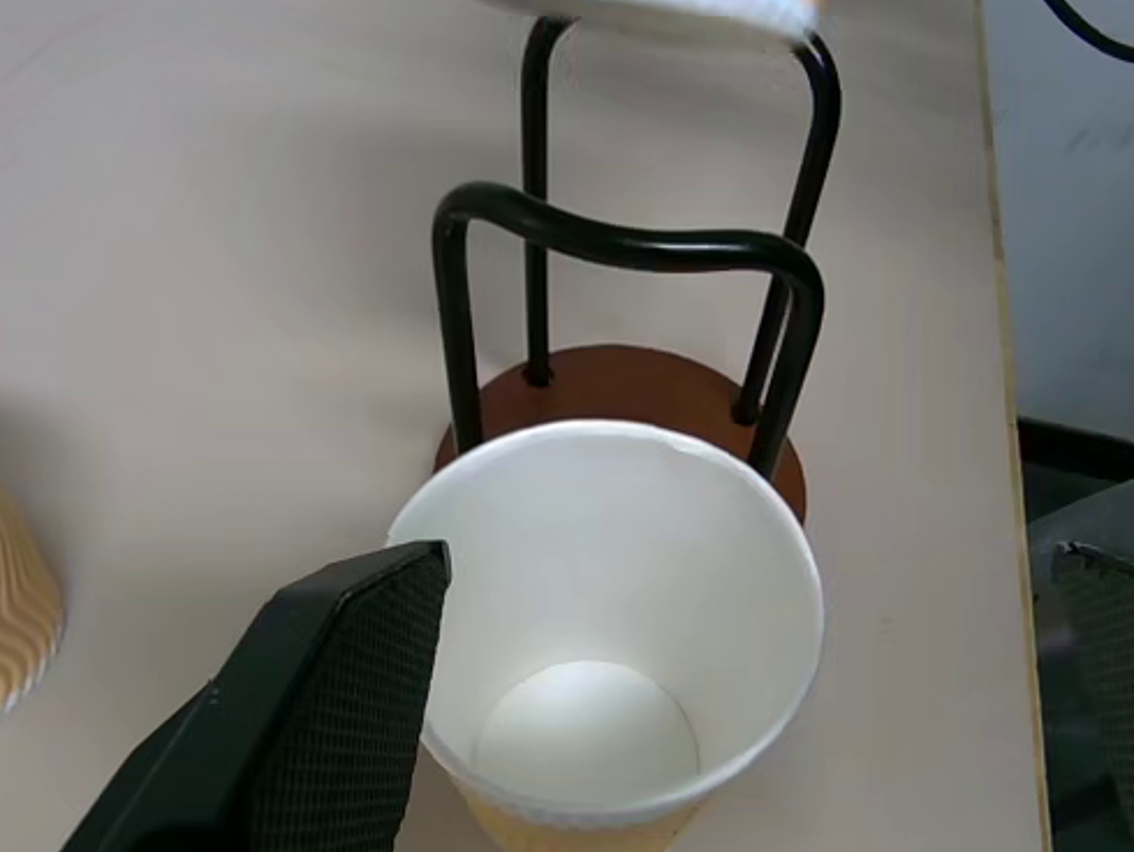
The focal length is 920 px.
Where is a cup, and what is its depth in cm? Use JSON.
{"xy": [632, 635], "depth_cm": 21.5}
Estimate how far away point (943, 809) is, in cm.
23.0
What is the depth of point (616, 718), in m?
0.215
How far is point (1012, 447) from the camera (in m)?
0.298
